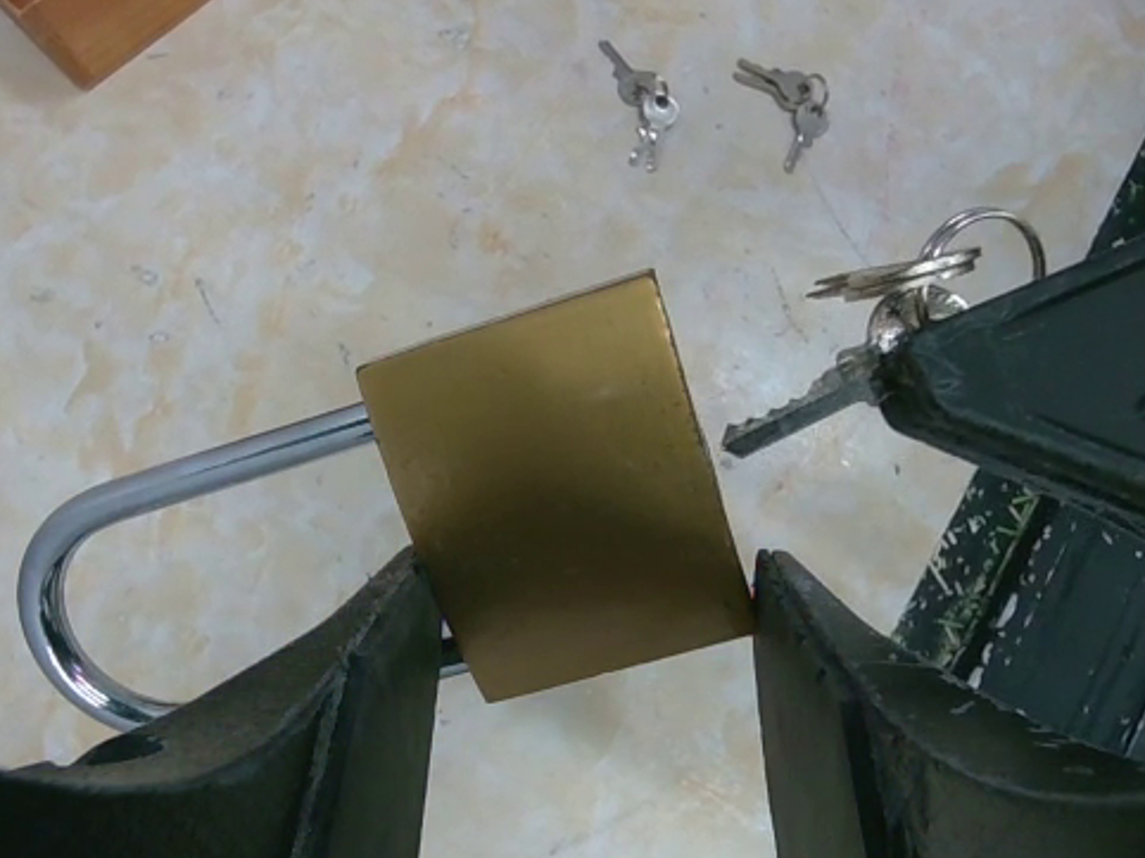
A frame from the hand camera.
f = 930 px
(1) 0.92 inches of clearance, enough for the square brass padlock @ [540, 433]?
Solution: no
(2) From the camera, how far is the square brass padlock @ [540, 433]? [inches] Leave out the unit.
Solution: 5.1
